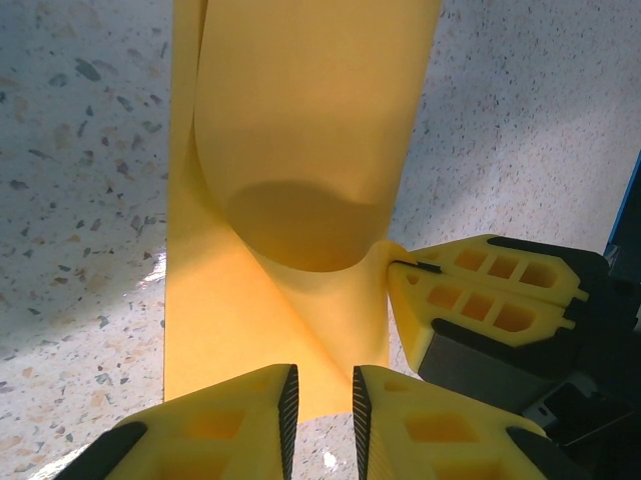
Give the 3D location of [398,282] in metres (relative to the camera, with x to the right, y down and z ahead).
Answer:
(0.029, 0.016, 0.147)

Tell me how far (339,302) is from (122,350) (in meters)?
0.07

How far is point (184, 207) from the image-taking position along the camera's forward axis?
106 millimetres

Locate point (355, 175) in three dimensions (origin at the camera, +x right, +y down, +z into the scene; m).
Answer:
(0.013, -0.023, 0.143)

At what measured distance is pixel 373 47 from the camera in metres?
0.13

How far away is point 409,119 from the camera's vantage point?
155mm

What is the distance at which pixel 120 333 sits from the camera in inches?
4.16

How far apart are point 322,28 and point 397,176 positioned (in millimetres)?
68

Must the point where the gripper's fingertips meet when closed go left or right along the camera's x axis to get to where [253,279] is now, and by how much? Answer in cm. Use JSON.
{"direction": "left", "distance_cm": 2.4}

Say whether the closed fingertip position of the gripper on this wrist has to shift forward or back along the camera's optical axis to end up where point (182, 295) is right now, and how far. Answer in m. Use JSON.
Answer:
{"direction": "forward", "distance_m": 0.022}

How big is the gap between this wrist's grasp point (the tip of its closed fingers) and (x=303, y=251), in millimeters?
55

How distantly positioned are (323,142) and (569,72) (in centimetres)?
21.5

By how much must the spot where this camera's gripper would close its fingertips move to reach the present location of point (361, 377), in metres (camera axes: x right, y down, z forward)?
(0.007, -0.005, -0.010)

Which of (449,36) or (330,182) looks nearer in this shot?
(330,182)

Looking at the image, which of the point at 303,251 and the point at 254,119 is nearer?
the point at 254,119

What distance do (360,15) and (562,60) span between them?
0.18 metres

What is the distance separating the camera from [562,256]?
0.431 ft

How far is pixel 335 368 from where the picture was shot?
17.7 centimetres

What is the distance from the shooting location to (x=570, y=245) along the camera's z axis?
0.40m

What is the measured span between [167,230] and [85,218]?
2.0cm

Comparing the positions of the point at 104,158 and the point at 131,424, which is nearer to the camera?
the point at 131,424

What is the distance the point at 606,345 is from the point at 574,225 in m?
0.33

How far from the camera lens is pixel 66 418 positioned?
103 millimetres

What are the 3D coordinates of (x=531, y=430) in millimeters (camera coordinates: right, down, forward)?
(34, 31, 62)

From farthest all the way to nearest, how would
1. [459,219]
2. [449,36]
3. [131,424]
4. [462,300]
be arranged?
[459,219] > [449,36] > [462,300] > [131,424]

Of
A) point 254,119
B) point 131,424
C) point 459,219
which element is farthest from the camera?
point 459,219

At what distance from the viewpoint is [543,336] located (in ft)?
0.36
